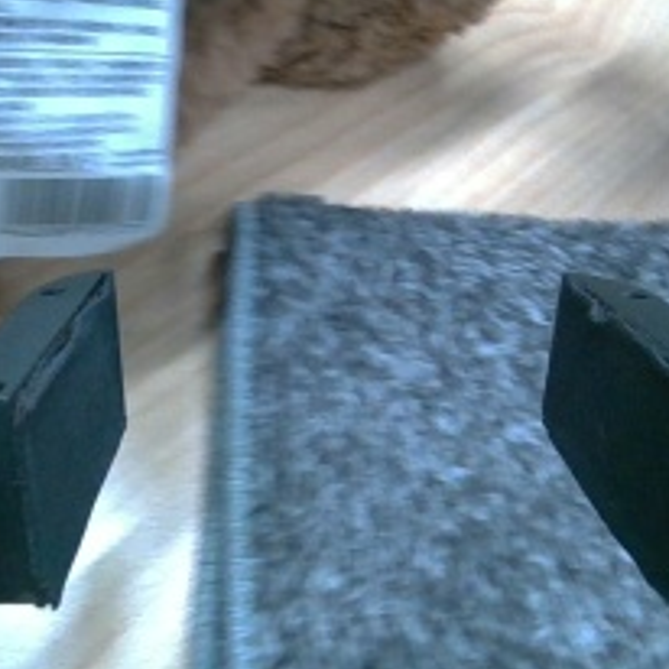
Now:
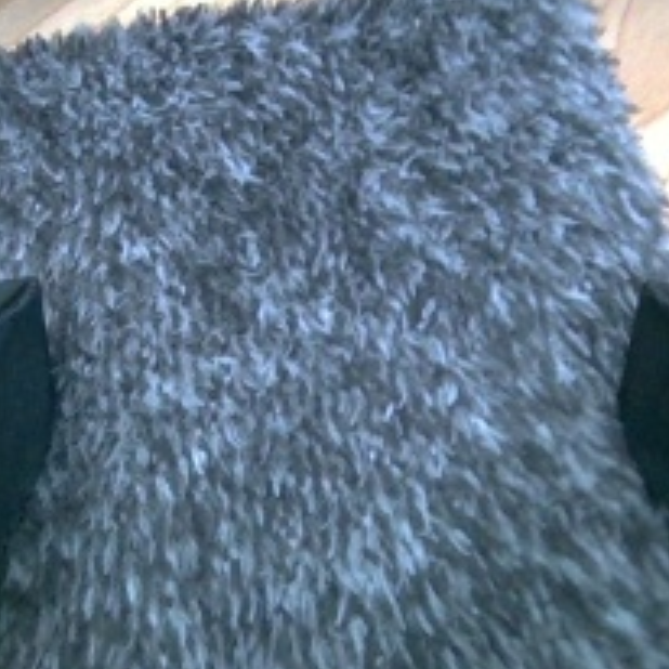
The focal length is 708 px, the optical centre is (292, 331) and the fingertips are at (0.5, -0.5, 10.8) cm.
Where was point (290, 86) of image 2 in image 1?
[555, 272]
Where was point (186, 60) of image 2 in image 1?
[503, 244]
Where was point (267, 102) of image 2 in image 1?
[546, 279]
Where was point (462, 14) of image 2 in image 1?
[653, 250]
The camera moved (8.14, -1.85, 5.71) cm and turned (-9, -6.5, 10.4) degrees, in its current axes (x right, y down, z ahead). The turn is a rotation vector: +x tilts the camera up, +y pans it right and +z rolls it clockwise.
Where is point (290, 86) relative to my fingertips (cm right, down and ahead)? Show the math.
Same point in image 1: (555, 272)
Lens distortion: small
Without the rotation = (555, 272) rotated by (9, 6.5, -10.4) degrees = (634, 93)
Disparity in x = 634 - 290 = 344 px
Pixels from centre = 634 - 292 = 342 px
Depth = (focal length * move right - pixels from centre * move ahead) / disparity = (708 * 8.14 - 342 * 5.71) / 344 = (5763.12 - 1952.82) / 344 = 3810.3 / 344 = 11.1 cm
Right of the camera = (x - centre x) * depth / focal length = (290 - 292) * 11.1 / 708 = 0.0 cm
Down from the camera = (y - centre y) * depth / focal length = (86 - 331) * 11.1 / 708 = -3.8 cm
From the fingertips = (right, down, depth) - fingertips = (0.0, -3.8, 11.1) - (0.5, -0.5, 10.8) = (-0.5, -3.3, 0.3) cm
Between the fingers? no
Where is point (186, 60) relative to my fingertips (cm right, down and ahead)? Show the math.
Same point in image 1: (503, 244)
Lens distortion: small
Without the rotation = (503, 244) rotated by (9, 6.5, -10.4) degrees = (572, 74)
Disparity in x = 572 - 186 = 386 px
Pixels from centre = 572 - 292 = 280 px
Depth = (focal length * move right - pixels from centre * move ahead) / disparity = (708 * 8.14 - 280 * 5.71) / 386 = (5763.12 - 1598.8) / 386 = 4164.32 / 386 = 10.8 cm
Right of the camera = (x - centre x) * depth / focal length = (186 - 292) * 10.8 / 708 = -1.6 cm
Down from the camera = (y - centre y) * depth / focal length = (60 - 331) * 10.8 / 708 = -4.1 cm
From the fingertips = (right, down, depth) - fingertips = (-1.6, -4.1, 10.8) - (0.5, -0.5, 10.8) = (-2.1, -3.6, 0.0) cm
Between the fingers? no
